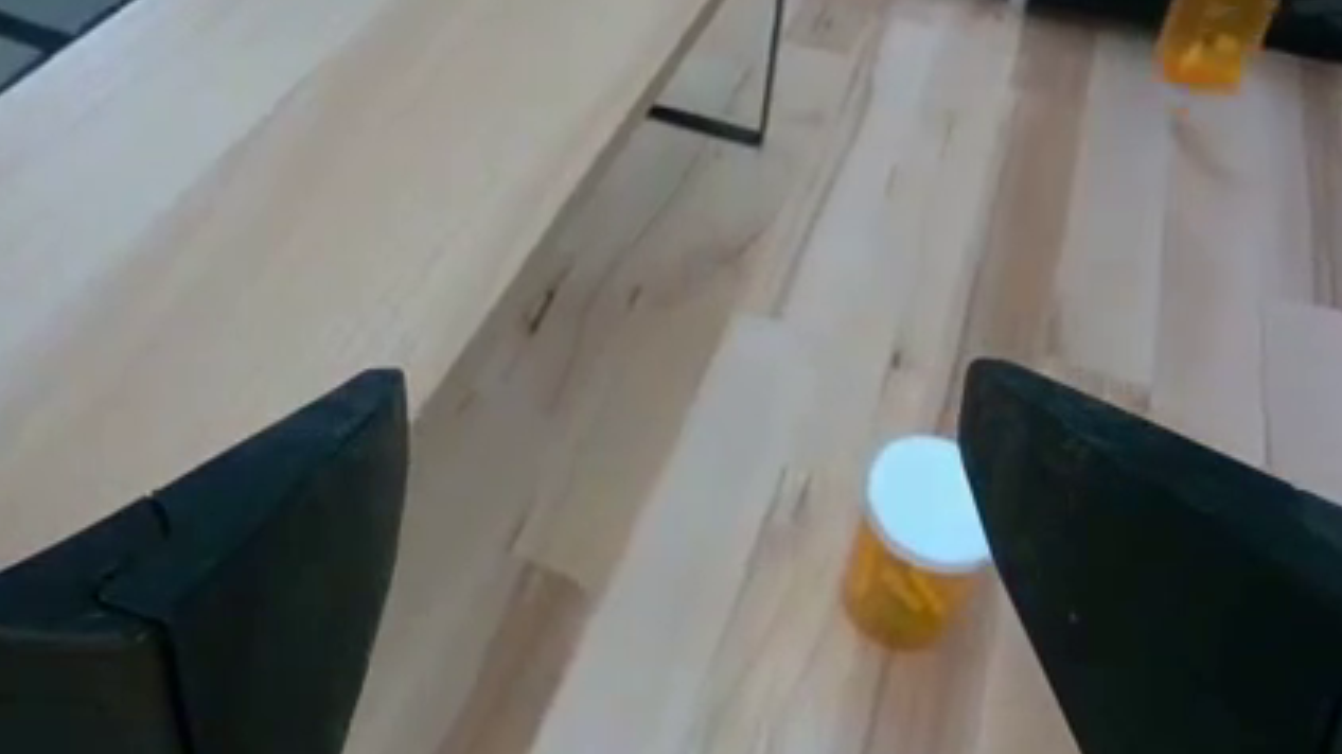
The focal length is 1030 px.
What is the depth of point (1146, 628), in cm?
7.6
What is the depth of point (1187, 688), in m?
0.072
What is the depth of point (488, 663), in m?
0.350
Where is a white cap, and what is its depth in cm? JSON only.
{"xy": [920, 497], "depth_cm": 32.1}
